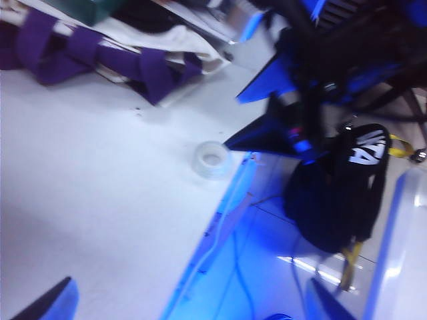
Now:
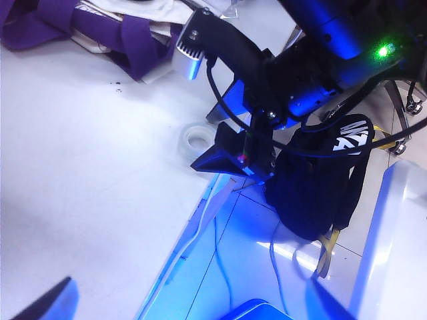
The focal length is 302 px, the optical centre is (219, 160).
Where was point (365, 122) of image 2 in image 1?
[381, 131]
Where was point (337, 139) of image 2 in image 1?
[354, 150]
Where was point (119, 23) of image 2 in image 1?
[137, 55]
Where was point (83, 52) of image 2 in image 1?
[106, 82]
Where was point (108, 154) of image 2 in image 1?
[130, 173]
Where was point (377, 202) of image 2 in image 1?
[389, 211]
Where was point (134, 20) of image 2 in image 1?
[150, 51]
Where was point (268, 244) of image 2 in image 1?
[289, 258]
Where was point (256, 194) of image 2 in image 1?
[275, 208]
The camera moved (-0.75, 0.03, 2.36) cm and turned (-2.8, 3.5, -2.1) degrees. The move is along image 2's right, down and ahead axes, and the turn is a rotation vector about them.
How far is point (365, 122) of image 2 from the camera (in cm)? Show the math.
Match in image 1: (381, 131)
Lens distortion: small
Without the rotation = (381, 131) rotated by (2.8, -3.5, 2.1) degrees = (360, 123)
Shift in x = 360 - 365 = -5 px, too small to triangulate
Depth ≈ 100.4 cm
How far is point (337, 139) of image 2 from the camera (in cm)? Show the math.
Match in image 1: (354, 150)
Lens distortion: small
Without the rotation = (354, 150) rotated by (2.8, -3.5, 2.1) degrees = (333, 140)
Shift in x = 333 - 337 = -4 px, too small to triangulate
Depth ≈ 99.0 cm
